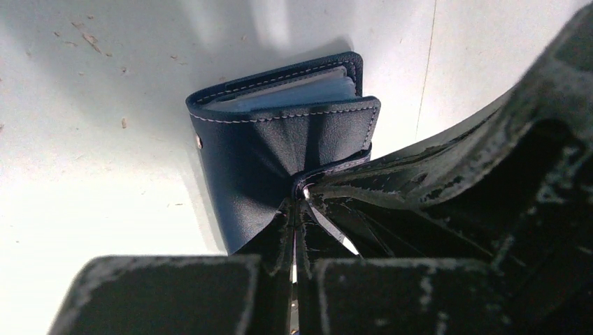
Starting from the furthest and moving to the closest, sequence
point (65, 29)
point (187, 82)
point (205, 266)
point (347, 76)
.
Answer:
point (347, 76), point (187, 82), point (65, 29), point (205, 266)

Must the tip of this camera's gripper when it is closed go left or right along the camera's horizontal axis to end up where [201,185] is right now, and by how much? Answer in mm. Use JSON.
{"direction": "left", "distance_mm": 44}

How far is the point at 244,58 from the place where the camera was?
11.3cm

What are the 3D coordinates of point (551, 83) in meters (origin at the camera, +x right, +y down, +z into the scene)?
(0.031, -0.010, 0.037)

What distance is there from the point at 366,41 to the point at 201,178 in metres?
0.095

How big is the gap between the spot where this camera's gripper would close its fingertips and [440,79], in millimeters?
99

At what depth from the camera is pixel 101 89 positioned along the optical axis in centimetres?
10.2

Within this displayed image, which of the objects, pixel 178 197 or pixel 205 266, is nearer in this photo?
pixel 205 266

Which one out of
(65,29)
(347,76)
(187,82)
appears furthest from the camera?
(347,76)

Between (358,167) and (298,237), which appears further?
(358,167)

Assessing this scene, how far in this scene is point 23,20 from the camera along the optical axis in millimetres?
85

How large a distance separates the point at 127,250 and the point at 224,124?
0.295 feet

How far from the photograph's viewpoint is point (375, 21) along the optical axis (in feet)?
0.403

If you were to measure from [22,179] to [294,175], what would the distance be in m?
0.104

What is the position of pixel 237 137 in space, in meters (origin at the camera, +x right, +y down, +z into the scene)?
(-0.023, -0.012, 0.114)

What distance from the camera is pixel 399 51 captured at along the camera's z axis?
13.6 cm

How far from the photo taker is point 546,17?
15.5 centimetres

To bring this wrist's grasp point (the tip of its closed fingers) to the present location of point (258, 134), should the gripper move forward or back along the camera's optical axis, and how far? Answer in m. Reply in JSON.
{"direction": "back", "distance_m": 0.033}

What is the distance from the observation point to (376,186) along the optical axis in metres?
0.093

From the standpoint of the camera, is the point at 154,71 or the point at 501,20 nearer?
the point at 154,71

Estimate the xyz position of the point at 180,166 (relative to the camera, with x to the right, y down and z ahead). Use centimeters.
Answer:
(-5.2, -0.1, 13.1)

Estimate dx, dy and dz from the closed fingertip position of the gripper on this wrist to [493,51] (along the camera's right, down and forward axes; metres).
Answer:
(0.104, -0.080, 0.007)

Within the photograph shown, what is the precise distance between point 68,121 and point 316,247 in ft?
0.314

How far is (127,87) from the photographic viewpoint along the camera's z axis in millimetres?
104

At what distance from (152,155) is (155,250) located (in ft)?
0.195

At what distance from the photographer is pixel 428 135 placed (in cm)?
17.8

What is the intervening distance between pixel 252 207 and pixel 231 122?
0.045 metres
